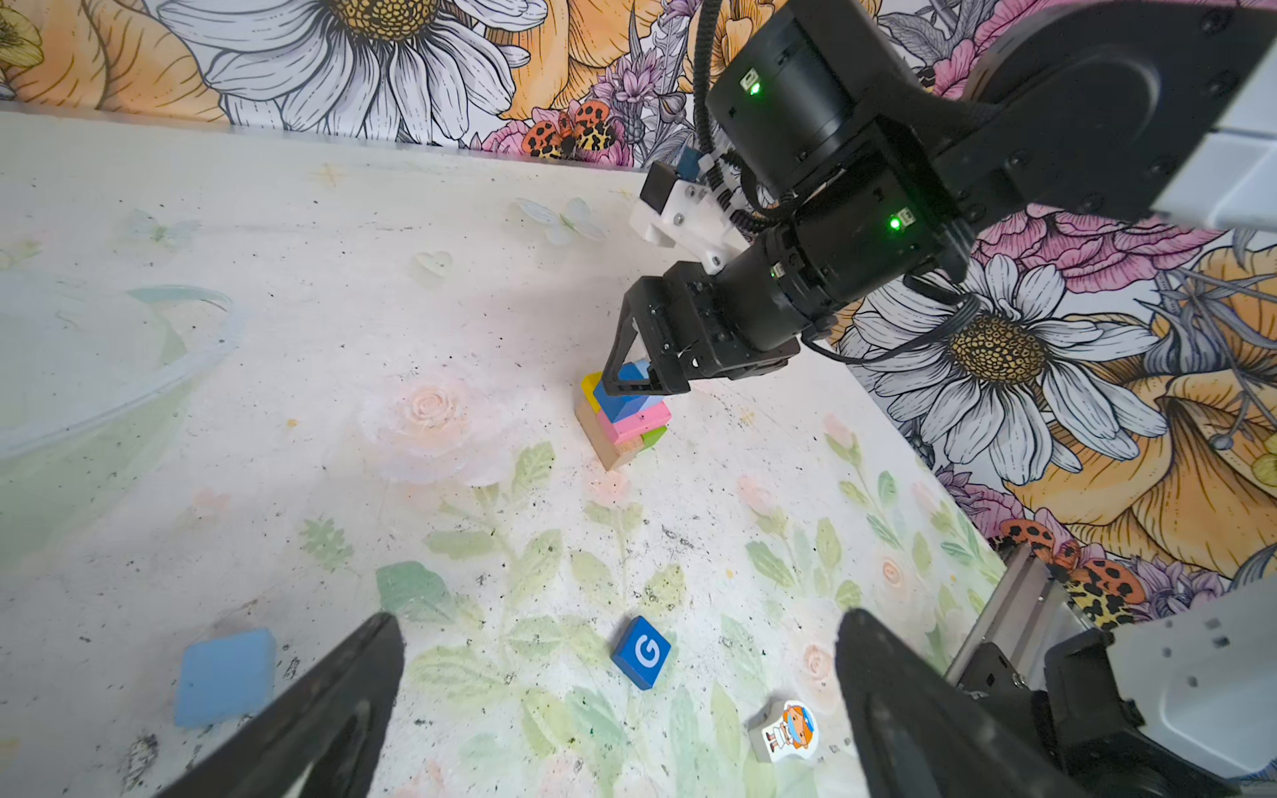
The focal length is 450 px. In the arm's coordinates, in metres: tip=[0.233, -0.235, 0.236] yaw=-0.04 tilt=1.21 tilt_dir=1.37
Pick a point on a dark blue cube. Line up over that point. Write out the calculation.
Dark blue cube: pixel (640, 655)
Where the gripper would land: (457, 744)
Offset right in the picture ≈ 0.106 m
Offset up in the picture ≈ 0.045 m
Picture right, in the arm's axes = (cos(yaw), sin(yaw)) = (cos(-0.04), sin(-0.04)) = (0.999, -0.040)
Picture up, in the arm's axes = (-sin(yaw), cos(yaw)) = (0.040, 0.999)
Move = offset right × picture right + offset up × picture up = 0.106 × (0.999, -0.040) + 0.045 × (0.040, 0.999) = (0.108, 0.041) m
Target = tip + move = (0.233, -0.235) + (0.108, 0.041) = (0.341, -0.194) m
Distance to move = √(0.108² + 0.041²) = 0.116 m
Lined up before moving (within 0.02 m)? 0.116 ≥ 0.02, so no
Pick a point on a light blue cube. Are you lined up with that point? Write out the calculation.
Light blue cube: pixel (228, 666)
Where the gripper would land: (457, 744)
Offset right in the picture ≈ -0.113 m
Offset up in the picture ≈ 0.022 m
Picture right, in the arm's axes = (cos(yaw), sin(yaw)) = (cos(-0.04), sin(-0.04)) = (0.999, -0.040)
Picture up, in the arm's axes = (-sin(yaw), cos(yaw)) = (0.040, 0.999)
Move = offset right × picture right + offset up × picture up = -0.113 × (0.999, -0.040) + 0.022 × (0.040, 0.999) = (-0.112, 0.026) m
Target = tip + move = (0.233, -0.235) + (-0.112, 0.026) = (0.121, -0.209) m
Distance to move = √((-0.112)² + 0.026²) = 0.115 m
Lined up (within 0.02 m)? 0.115 ≥ 0.02, so no
